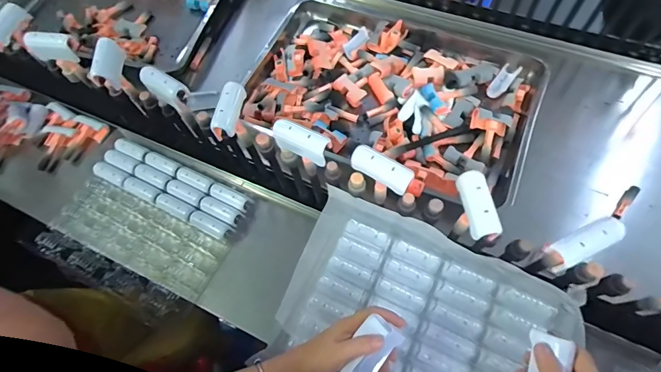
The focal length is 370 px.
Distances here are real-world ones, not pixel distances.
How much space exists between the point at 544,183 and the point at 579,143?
0.470 ft

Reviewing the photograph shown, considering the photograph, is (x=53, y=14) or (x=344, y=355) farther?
(x=53, y=14)

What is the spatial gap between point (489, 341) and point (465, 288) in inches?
2.95

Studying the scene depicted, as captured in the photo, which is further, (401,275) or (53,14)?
(53,14)

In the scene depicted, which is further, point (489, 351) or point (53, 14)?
point (53, 14)

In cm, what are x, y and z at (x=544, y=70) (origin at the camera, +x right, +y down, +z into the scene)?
(44.2, -23.8, 76.5)

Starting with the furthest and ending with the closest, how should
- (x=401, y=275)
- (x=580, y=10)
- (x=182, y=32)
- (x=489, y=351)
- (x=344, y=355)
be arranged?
(x=182, y=32), (x=580, y=10), (x=401, y=275), (x=489, y=351), (x=344, y=355)

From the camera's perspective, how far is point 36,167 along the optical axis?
74.8 cm

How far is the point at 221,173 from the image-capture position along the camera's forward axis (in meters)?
0.74

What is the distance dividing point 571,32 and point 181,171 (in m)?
0.89

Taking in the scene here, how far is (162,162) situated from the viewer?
715mm

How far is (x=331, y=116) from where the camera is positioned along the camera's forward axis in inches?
30.29

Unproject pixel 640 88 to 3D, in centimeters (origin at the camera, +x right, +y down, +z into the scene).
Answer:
(76.6, -24.1, 91.7)

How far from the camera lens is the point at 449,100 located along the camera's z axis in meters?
0.77

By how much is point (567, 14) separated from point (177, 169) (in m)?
0.88

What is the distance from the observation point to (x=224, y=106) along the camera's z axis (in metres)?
0.49

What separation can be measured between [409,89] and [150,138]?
0.55 metres

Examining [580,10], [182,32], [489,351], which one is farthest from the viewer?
[182,32]

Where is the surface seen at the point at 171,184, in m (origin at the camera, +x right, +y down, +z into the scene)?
(-0.297, -0.003, 0.695)

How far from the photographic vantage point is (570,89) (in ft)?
3.15

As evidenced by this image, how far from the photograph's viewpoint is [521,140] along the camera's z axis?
69.8 cm

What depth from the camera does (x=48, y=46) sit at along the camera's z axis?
0.58 meters

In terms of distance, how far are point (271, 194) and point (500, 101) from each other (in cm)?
52.0
